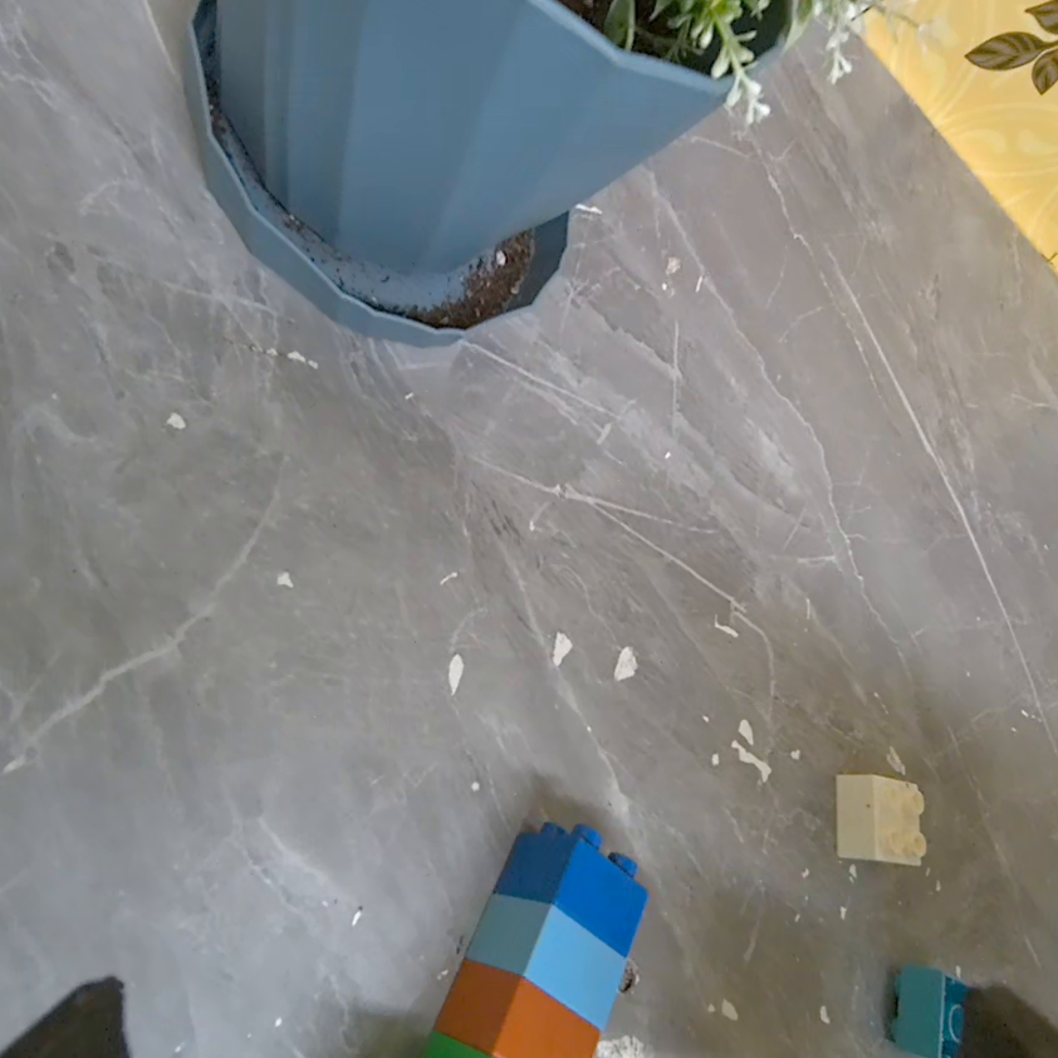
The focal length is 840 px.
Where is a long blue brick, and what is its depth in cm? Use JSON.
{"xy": [525, 938], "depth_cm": 23.3}
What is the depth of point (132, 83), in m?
0.240
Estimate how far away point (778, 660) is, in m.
0.357
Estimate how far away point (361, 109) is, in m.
0.198
